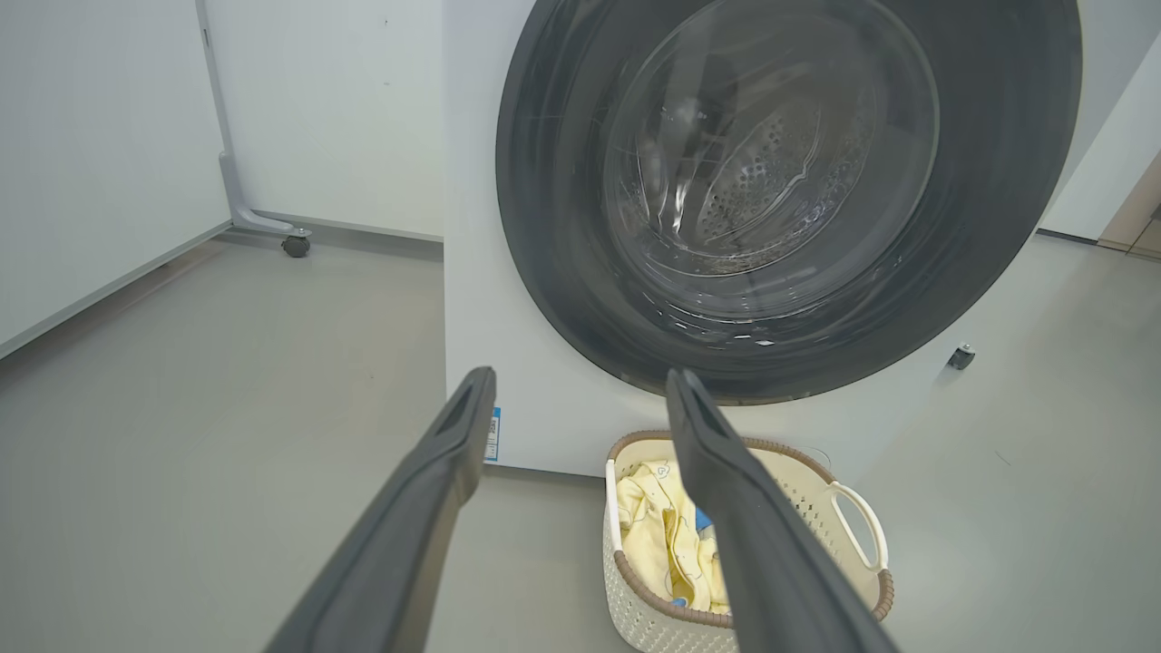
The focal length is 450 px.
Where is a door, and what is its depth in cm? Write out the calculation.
Location: (544, 228)
Edge pixels: (499, 202), (1048, 202)
Span in pixels = 1048 - 499 = 549 px
True span ≈ 47.4 cm
Distance = focal length · true span / span in pixels = 450 · 47.4 / 549 = 38.9 cm
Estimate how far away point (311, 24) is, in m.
0.904
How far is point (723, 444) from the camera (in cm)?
8.0
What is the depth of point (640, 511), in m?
0.518
